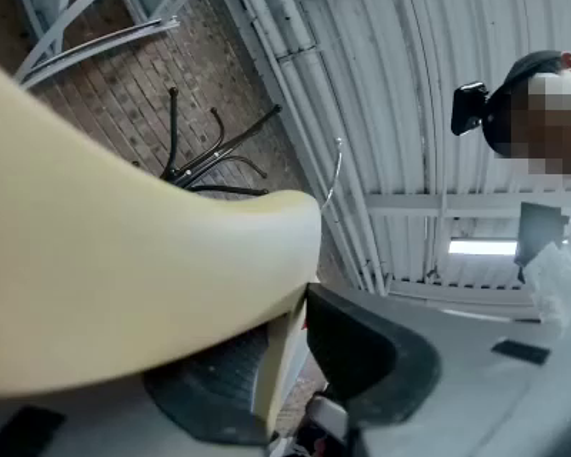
how far away is the spot at pixel (149, 139) from the camera in this shot
(in meters)
0.79 m
At what distance from the camera does the spot at pixel (330, 269) appear, in meters?
2.44 m
For this image, determine the depth of the spot at pixel (360, 142). (in meters)
1.68 m
Please give distance of the spot at pixel (297, 147) from the spot at pixel (149, 139). (in meters)
1.14 m
What's the range from the camera to the spot at pixel (254, 150), in meters?
1.30 m
What's the camera depth reading for the spot at pixel (426, 242), in meters?
2.27 m
please estimate depth for the spot at pixel (326, 172)
(in meters)
1.67 m
What's the range from the camera to the spot at pixel (297, 147), in meters?
1.64 m
